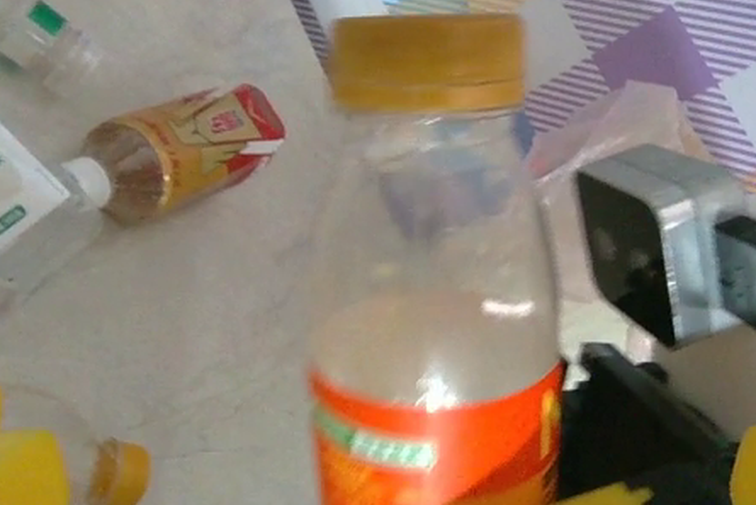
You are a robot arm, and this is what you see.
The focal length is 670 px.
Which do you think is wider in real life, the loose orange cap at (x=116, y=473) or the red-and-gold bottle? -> the red-and-gold bottle
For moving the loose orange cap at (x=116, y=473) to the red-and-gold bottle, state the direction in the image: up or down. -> up
